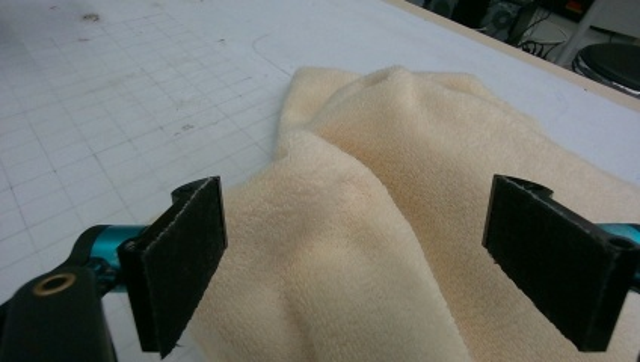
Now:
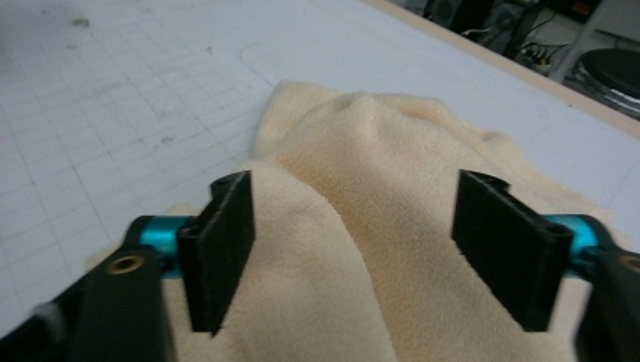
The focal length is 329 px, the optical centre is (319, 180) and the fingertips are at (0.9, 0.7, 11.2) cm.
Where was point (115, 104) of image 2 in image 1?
[132, 94]
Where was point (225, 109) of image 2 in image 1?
[244, 97]
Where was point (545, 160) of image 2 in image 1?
[568, 141]
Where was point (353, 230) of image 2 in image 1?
[398, 201]
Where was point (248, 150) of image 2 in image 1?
[271, 135]
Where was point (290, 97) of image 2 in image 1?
[312, 82]
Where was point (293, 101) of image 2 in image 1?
[316, 86]
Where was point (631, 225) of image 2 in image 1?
out of view
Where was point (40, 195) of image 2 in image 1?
[63, 182]
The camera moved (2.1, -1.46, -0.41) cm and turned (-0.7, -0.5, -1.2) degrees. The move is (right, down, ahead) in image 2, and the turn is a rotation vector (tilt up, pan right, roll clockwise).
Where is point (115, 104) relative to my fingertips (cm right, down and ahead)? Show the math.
Same point in image 1: (132, 94)
Lens distortion: small
With the camera's turn undone = (132, 94) rotated by (0.7, 0.5, 1.2) degrees = (137, 86)
Shift in x = 137 - 115 = 22 px
Pixels from centre = 137 - 319 = -182 px
Depth = (focal length · move right - pixels from centre · move ahead) / shift = (329 · 2.1 - (-182) · (-0.41)) / 22 = (690.9 - 74.62) / 22 = 616.28 / 22 = 28.0 cm
Right of the camera = (x - centre x) · depth / focal length = (115 - 319) · 28.0 / 329 = -17.4 cm
Down from the camera = (y - centre y) · depth / focal length = (104 - 180) · 28.0 / 329 = -6.5 cm
Offset = (right, down, depth) - fingertips = (-17.4, -6.5, 28.0) - (0.9, 0.7, 11.2) = (-18.3, -7.2, 16.8) cm
Between the fingers? no
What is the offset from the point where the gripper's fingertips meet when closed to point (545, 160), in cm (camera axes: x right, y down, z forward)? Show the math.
Same point in image 1: (568, 141)
Lens distortion: small
With the camera's turn undone = (568, 141) rotated by (0.7, 0.5, 1.2) degrees = (574, 142)
Shift in x = 574 - 545 = 29 px
Pixels from centre = 574 - 319 = 255 px
Depth = (focal length · move right - pixels from centre · move ahead) / shift = (329 · 2.1 - 255 · (-0.41)) / 29 = (690.9 - (-104.55)) / 29 = 795.45 / 29 = 27.4 cm
Right of the camera ≈ 19.0 cm
Down from the camera ≈ -1.7 cm
Offset = (right, down, depth) - fingertips = (19.0, -1.7, 27.4) - (0.9, 0.7, 11.2) = (18.1, -2.4, 16.2) cm
Between the fingers? no
